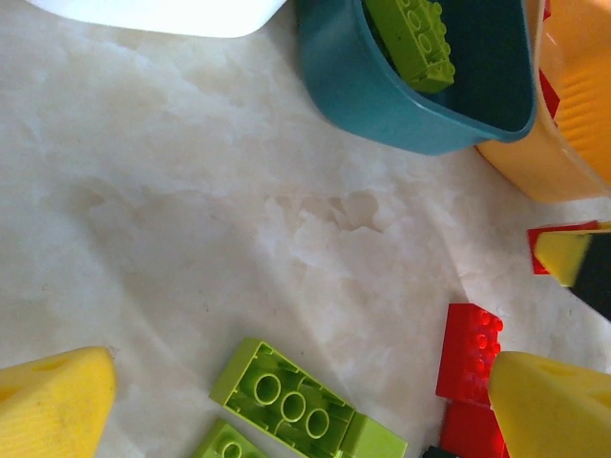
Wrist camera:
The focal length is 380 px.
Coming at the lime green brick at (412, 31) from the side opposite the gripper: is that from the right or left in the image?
right
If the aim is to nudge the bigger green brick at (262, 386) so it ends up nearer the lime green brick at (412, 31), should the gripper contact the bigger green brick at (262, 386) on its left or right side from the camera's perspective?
left
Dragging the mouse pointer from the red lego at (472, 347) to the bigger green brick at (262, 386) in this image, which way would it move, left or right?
left
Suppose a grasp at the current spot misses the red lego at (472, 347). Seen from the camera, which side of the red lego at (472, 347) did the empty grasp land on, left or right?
left
